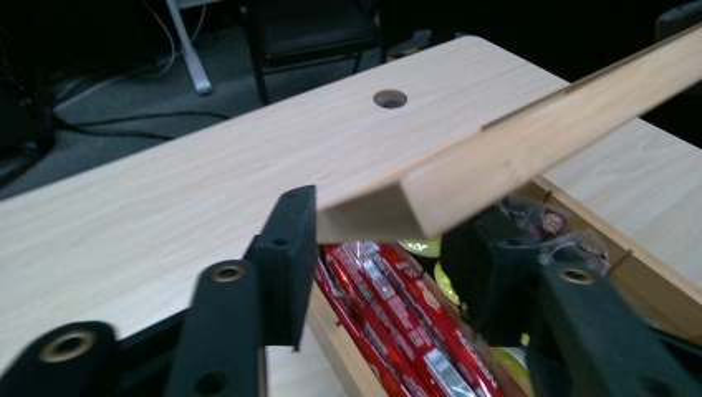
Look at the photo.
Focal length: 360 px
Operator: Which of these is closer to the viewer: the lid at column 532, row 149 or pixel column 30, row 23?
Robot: The lid at column 532, row 149.
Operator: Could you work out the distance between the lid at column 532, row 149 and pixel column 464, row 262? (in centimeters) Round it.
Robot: Approximately 3 cm.
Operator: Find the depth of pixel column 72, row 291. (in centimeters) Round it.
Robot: Approximately 33 cm.
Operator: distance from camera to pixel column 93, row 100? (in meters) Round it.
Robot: Approximately 1.66 m.
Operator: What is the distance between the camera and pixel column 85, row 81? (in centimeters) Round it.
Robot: Approximately 175 cm.
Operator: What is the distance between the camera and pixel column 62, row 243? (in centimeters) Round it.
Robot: Approximately 37 cm.
